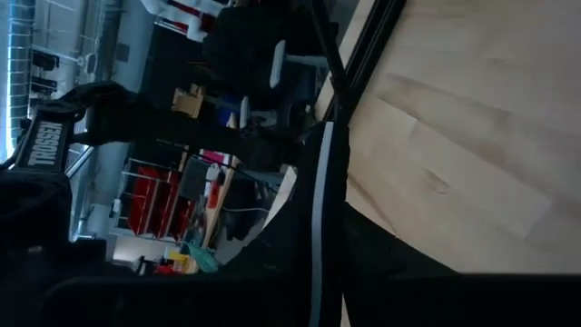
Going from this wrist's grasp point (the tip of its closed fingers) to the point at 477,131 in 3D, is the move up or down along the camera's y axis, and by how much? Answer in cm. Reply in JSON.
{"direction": "up", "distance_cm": 5.7}

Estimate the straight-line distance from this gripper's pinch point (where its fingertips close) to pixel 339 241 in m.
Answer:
0.022

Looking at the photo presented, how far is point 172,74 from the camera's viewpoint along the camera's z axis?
441.8 centimetres

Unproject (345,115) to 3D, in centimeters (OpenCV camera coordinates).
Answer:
(10.1, -9.6, 56.2)

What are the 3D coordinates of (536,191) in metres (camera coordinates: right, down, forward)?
(0.210, 0.021, 0.250)

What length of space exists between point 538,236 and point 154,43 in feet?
16.157

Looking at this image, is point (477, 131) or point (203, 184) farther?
point (203, 184)

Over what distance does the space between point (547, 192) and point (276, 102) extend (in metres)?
1.963

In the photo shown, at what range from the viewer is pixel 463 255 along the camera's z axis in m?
0.295

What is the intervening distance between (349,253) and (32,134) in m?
0.389

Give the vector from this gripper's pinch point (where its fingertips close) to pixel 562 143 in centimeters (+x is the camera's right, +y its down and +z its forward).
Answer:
(21.4, -3.8, 13.2)

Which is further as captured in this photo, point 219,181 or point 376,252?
point 219,181

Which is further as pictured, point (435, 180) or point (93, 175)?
point (93, 175)

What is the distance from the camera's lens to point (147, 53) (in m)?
4.300

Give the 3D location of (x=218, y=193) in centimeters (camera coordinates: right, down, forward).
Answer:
(-53.5, 19.2, 212.0)

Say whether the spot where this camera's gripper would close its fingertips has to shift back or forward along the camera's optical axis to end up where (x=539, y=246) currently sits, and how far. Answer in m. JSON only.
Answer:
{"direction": "forward", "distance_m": 0.128}

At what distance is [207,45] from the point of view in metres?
1.995

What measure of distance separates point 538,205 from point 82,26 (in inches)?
200.29

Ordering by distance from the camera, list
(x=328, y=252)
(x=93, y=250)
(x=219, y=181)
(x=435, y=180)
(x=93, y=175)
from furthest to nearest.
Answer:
(x=93, y=175), (x=219, y=181), (x=435, y=180), (x=93, y=250), (x=328, y=252)

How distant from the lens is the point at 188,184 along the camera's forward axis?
2.794 metres

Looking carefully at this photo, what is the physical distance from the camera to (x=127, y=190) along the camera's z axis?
15.668 feet

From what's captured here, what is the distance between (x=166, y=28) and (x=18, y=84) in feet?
6.369

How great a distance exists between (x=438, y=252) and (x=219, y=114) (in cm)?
465.1

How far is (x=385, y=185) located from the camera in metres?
0.428

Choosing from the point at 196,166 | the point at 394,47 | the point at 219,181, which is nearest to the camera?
the point at 394,47

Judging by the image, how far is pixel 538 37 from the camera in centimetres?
28.1

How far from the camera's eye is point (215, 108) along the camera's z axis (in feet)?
15.319
